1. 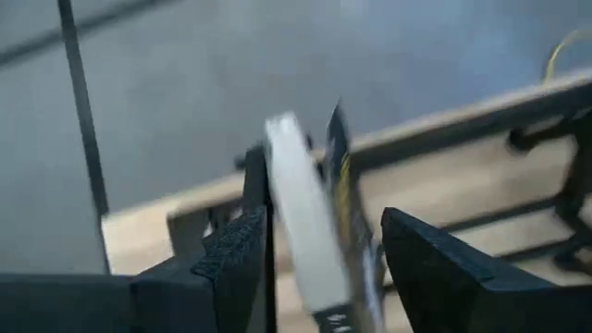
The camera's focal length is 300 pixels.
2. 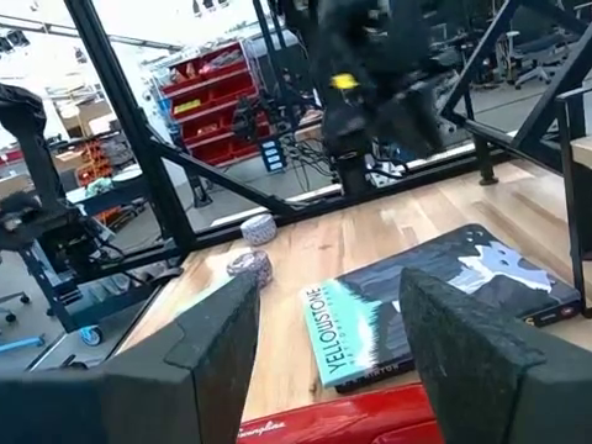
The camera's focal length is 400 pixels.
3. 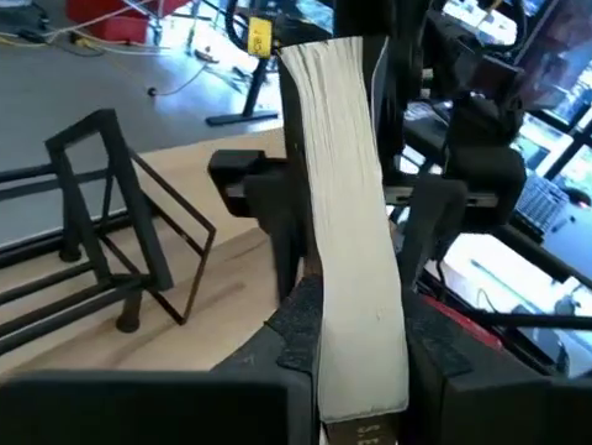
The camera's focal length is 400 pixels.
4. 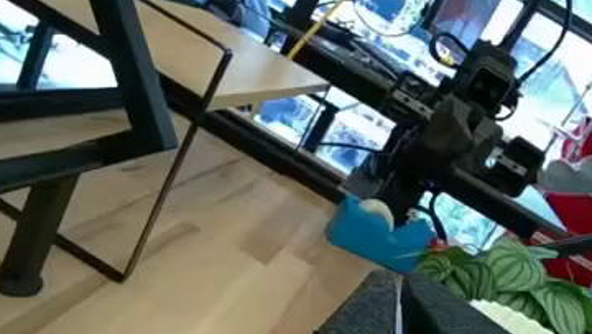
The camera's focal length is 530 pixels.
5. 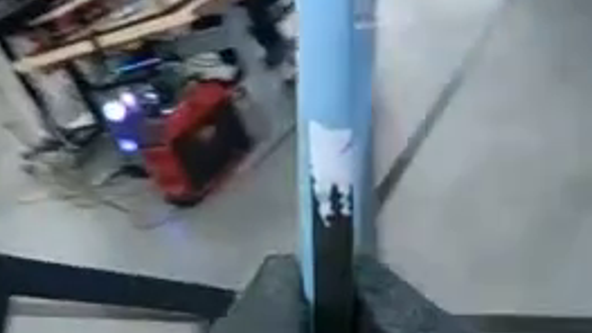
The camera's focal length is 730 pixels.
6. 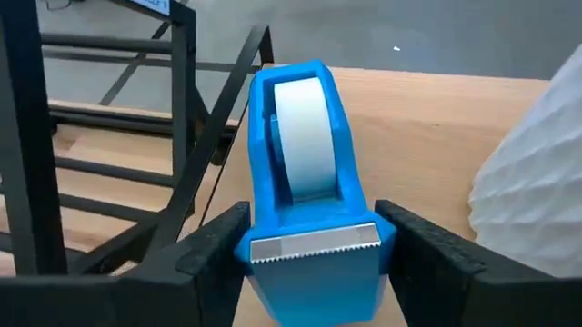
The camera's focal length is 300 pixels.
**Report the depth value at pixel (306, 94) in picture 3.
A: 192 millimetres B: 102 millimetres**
B

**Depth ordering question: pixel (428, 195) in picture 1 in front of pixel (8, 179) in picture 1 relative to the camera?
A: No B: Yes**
B

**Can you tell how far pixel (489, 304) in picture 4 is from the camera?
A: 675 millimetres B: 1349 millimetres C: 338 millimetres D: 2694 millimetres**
C

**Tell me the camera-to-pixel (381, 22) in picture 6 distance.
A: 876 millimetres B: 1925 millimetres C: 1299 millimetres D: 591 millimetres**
B

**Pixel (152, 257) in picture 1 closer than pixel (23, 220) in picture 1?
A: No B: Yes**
B

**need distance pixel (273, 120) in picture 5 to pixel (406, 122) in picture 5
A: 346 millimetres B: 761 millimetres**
B

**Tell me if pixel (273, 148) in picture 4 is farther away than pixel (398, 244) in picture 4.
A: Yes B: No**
A

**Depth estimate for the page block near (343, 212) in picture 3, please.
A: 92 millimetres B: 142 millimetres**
A

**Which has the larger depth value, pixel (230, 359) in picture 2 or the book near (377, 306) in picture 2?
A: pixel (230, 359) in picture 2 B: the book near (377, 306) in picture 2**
B

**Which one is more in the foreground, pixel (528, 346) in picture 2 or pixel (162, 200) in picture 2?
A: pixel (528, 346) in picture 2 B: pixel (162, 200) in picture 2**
A

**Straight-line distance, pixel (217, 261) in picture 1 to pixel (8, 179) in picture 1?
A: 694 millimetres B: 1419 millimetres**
B

